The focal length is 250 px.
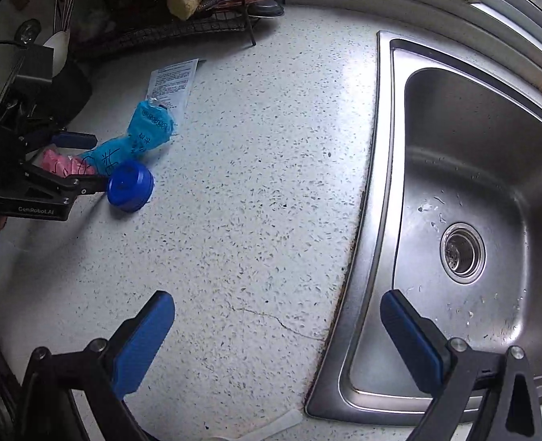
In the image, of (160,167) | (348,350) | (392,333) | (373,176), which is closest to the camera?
(392,333)

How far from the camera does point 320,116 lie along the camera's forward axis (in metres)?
0.188

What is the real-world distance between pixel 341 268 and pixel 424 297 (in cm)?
24.8

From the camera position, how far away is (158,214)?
18.0 cm

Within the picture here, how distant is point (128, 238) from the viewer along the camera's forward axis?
0.586ft

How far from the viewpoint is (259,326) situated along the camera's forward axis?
144 mm

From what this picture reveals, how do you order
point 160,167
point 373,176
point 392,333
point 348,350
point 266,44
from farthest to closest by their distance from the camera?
1. point 266,44
2. point 160,167
3. point 373,176
4. point 348,350
5. point 392,333

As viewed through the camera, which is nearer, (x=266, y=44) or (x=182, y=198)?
(x=182, y=198)

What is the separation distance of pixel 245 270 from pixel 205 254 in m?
0.031

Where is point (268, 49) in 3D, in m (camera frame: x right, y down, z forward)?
(-0.005, -0.193, 0.230)

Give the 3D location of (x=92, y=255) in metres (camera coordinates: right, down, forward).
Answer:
(-0.164, 0.032, 0.180)

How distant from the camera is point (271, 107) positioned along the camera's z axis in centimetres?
19.8

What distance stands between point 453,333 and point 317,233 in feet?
1.028

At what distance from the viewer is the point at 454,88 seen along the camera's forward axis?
218 mm

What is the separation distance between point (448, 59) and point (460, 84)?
3.6 cm

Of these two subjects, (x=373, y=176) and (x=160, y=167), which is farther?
(x=160, y=167)

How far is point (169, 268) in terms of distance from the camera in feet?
0.541

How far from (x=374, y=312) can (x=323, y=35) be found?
294mm

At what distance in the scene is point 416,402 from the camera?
10.7 centimetres

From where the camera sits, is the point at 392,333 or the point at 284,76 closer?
the point at 392,333

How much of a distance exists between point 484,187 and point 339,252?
15.36 inches

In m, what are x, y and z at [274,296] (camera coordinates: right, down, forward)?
(0.002, 0.048, 0.149)

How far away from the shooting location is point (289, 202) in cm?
16.8
